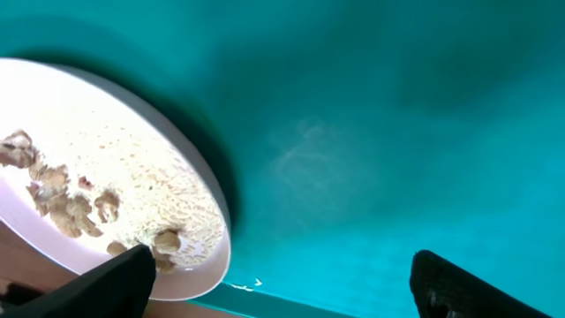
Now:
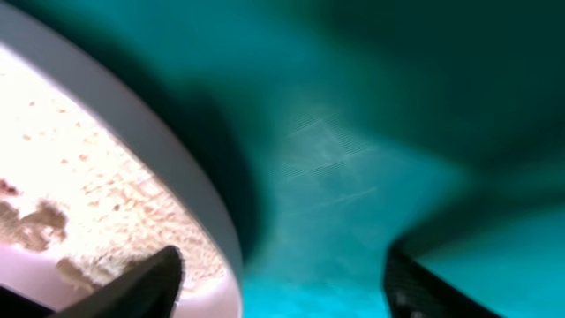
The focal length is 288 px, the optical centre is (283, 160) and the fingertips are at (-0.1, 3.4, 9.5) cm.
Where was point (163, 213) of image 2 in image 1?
[179, 189]
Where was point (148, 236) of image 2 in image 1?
[170, 207]
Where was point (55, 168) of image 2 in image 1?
[116, 164]
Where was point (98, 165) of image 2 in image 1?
[140, 159]
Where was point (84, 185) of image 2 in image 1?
[132, 174]
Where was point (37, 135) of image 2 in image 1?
[108, 144]
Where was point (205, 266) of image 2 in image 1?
[209, 228]
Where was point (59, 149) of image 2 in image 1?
[119, 152]
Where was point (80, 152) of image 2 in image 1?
[131, 152]
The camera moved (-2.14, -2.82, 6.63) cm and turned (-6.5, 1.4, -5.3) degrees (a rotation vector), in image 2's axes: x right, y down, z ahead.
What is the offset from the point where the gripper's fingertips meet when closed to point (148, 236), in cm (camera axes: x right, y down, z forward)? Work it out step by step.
Match in image 1: (170, 207)
Lens distortion: small
Corrected for the turn = (170, 207) rotated by (6.5, -1.4, 5.3) degrees = (161, 163)
Disparity in y = 163 − 236 = -73 px
Pixels from centre = 163 − 160 = 3 px
Depth = (focal length × move down − pixels from centre × move ahead) ÷ disparity = (288 × (-2.82) − 3 × 6.63) ÷ (-73) = (-812.16 − 19.89) ÷ (-73) = -832.05 ÷ (-73) = 11.4 cm
Right of the camera = (x − centre x) × depth ÷ focal length = (148 − 283) × 11.4 ÷ 288 = -5.3 cm
Down from the camera = (y − centre y) × depth ÷ focal length = (236 − 160) × 11.4 ÷ 288 = 3.0 cm
Offset = (right, down, depth) − fingertips = (-5.3, 3.0, 11.4) − (-0.1, 3.4, 9.5) = (-5.2, -0.4, 1.9) cm
Is that point where the fingertips would close? no
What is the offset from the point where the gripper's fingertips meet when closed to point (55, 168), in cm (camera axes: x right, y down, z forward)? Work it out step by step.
Match in image 1: (116, 164)
Lens distortion: small
Corrected for the turn = (116, 164) rotated by (6.5, -1.4, 5.3) degrees = (107, 115)
Disparity in y = 115 − 168 = -53 px
Pixels from centre = 115 − 160 = -45 px
Depth = (focal length × move down − pixels from centre × move ahead) ÷ disparity = (288 × (-2.82) − (-45) × 6.63) ÷ (-53) = (-812.16 − (-298.35)) ÷ (-53) = -513.81 ÷ (-53) = 9.7 cm
Right of the camera = (x − centre x) × depth ÷ focal length = (55 − 283) × 9.7 ÷ 288 = -7.7 cm
Down from the camera = (y − centre y) × depth ÷ focal length = (168 − 160) × 9.7 ÷ 288 = 0.3 cm
Offset = (right, down, depth) − fingertips = (-7.7, 0.3, 9.7) − (-0.1, 3.4, 9.5) = (-7.6, -3.1, 0.2) cm
Is that point where the fingertips would close? no
